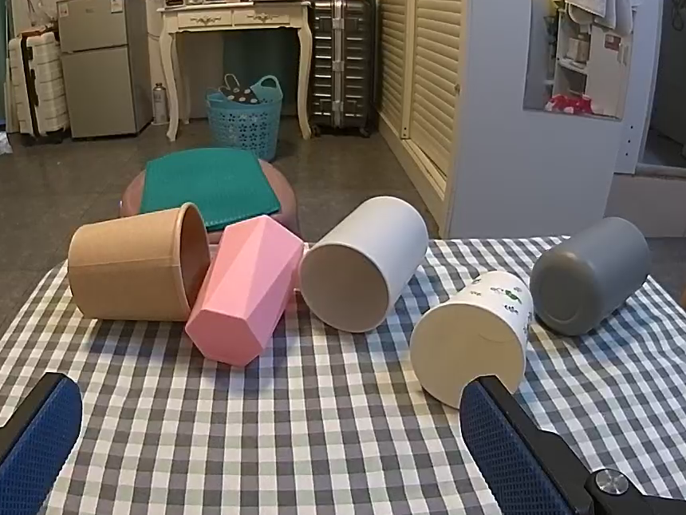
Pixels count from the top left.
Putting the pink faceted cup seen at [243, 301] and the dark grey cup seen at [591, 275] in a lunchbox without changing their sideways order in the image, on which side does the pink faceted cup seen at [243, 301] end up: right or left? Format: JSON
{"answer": "left"}
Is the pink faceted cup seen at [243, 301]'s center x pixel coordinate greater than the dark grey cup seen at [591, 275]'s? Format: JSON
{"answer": "no"}
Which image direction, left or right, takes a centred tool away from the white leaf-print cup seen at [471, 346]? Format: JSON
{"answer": "left"}
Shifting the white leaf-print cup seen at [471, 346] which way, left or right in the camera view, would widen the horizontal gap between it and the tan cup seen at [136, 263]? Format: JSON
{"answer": "right"}
